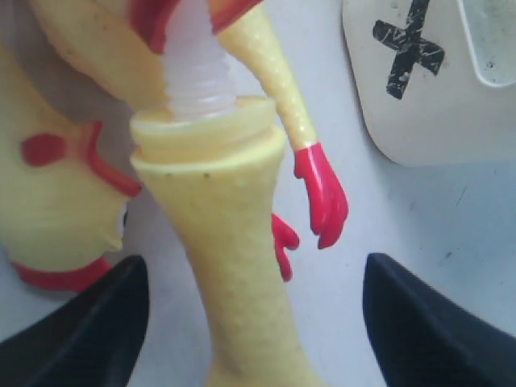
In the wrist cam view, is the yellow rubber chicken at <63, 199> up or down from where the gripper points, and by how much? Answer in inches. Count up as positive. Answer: 0.4
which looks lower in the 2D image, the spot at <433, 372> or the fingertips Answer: The spot at <433, 372>
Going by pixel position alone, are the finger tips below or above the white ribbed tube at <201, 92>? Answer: Below
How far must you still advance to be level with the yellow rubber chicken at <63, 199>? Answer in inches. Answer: 1.5
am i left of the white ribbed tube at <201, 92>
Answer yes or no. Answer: No
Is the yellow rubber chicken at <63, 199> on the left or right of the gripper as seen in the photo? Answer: left
